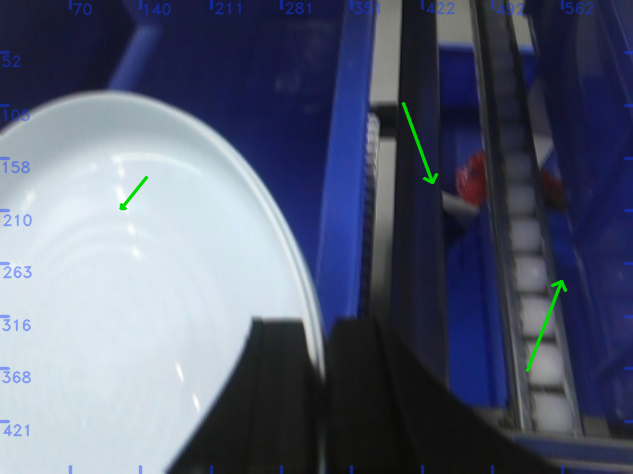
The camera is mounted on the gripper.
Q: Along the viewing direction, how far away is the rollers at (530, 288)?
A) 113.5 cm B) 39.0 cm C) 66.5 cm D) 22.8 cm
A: B
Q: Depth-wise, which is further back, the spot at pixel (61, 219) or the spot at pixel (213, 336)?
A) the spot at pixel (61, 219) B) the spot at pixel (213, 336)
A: A
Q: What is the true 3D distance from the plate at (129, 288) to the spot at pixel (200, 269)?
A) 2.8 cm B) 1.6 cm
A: A
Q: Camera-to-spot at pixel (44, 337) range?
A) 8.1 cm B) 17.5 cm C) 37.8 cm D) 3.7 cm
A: B
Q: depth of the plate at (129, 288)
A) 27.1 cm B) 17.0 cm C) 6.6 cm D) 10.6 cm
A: B
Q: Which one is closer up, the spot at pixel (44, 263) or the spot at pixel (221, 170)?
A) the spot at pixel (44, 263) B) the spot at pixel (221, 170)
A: B
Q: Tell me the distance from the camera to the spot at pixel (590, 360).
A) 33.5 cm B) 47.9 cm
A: A
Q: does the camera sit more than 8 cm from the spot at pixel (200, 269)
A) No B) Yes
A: B
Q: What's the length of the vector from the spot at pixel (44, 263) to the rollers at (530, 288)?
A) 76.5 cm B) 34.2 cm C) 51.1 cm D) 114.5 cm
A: B
